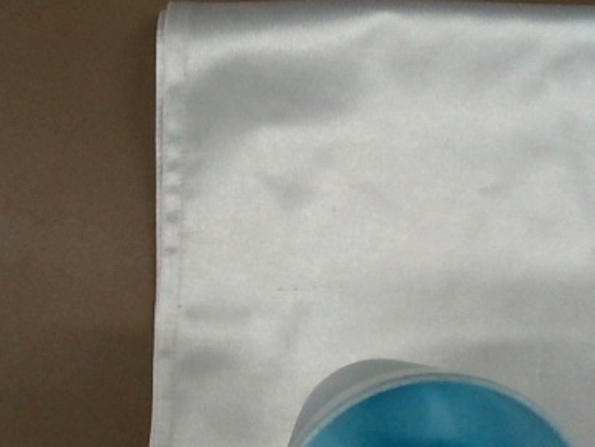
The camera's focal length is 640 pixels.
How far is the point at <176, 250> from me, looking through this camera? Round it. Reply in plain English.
Along the camera's viewing axis, the point at <176, 250> is 0.33 metres out.
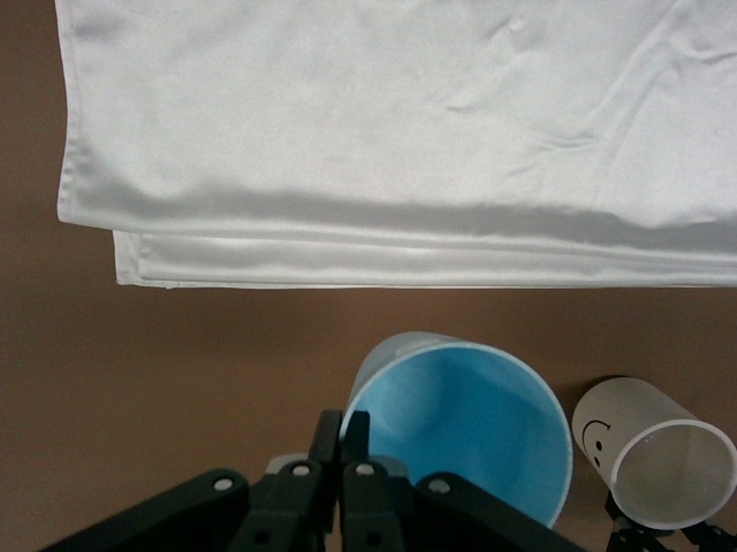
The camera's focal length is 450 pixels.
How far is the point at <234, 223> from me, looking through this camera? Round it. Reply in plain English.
Along the camera's viewing axis, the point at <234, 223> is 0.37 metres out.
